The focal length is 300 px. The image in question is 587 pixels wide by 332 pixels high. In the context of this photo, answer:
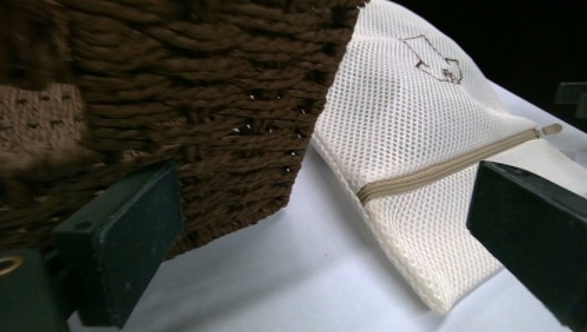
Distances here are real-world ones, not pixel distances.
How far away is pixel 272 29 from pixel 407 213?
0.488 feet

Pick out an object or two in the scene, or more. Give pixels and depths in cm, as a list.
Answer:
- bag (407, 118): 22.3 cm

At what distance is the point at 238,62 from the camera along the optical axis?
90mm

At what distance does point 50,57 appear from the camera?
0.062m

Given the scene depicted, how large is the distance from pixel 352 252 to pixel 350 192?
0.041m

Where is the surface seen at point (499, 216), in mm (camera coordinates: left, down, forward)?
(-55, 13, 80)

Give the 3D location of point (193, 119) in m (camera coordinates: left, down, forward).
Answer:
(0.032, -0.015, 0.095)

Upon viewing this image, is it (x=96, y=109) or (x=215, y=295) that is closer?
(x=96, y=109)

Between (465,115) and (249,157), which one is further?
(465,115)

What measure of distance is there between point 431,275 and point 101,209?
0.165 metres

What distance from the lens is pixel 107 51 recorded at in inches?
2.66

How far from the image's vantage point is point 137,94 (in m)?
0.079

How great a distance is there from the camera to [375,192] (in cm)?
19.3

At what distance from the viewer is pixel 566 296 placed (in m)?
0.064

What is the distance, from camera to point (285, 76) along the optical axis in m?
0.105

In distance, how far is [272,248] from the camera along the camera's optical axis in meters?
0.160

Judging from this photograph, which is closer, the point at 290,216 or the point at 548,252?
the point at 548,252

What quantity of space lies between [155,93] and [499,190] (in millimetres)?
96
